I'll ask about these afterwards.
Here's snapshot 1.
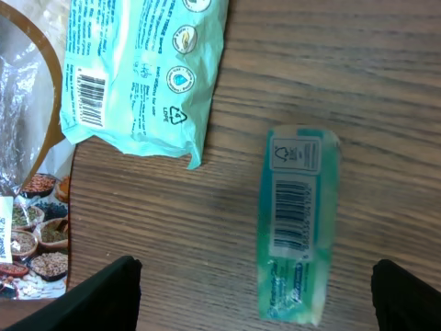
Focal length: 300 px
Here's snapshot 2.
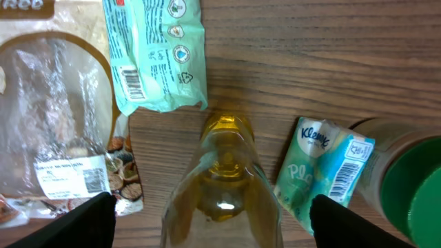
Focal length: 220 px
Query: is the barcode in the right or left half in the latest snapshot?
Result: left
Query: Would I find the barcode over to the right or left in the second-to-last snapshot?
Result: right
